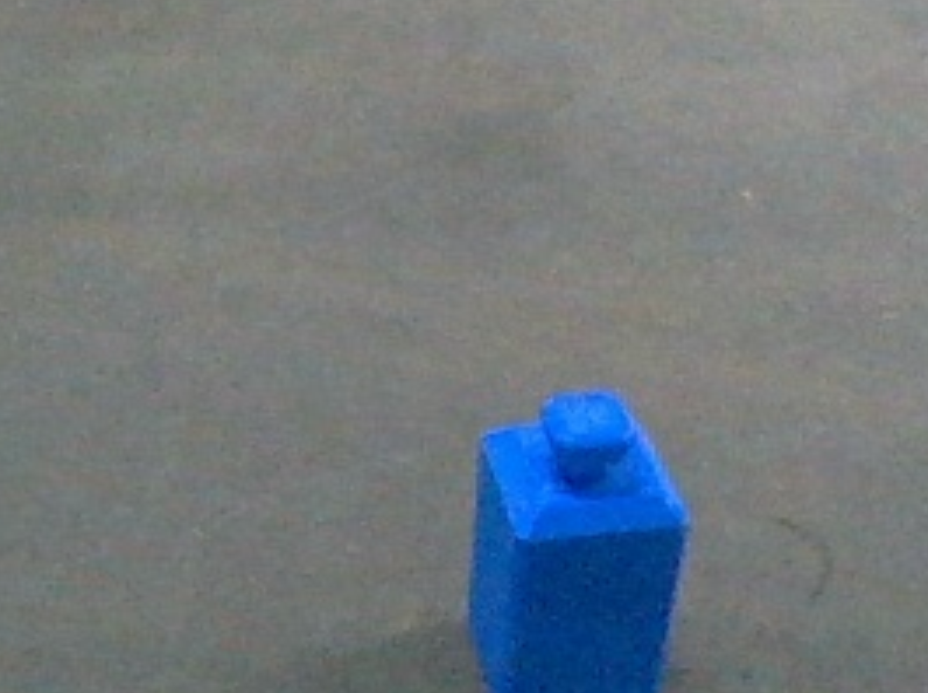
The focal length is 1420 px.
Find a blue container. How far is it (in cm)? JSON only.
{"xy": [579, 512], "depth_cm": 35.8}
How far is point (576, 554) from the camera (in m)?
0.36
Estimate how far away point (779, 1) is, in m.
0.99
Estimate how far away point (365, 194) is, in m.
0.69
